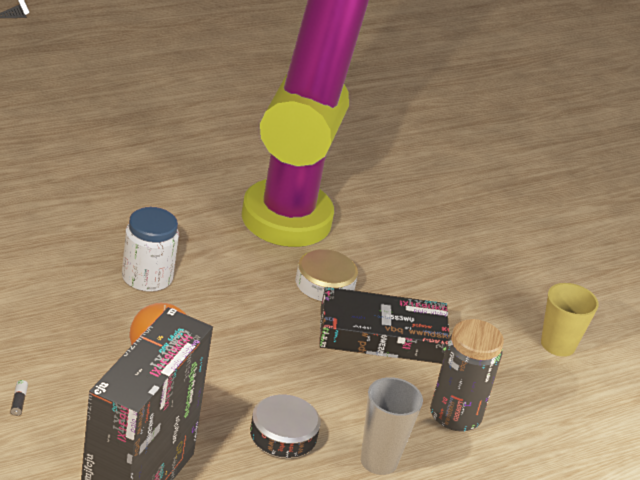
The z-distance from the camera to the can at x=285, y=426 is 1.87 metres.
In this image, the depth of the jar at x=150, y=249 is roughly 2.04 metres.
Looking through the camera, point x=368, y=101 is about 2.58 metres away.
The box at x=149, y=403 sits 1.63 metres from the camera.
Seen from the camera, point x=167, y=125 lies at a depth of 2.43 metres.
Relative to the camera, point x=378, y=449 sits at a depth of 1.85 metres.
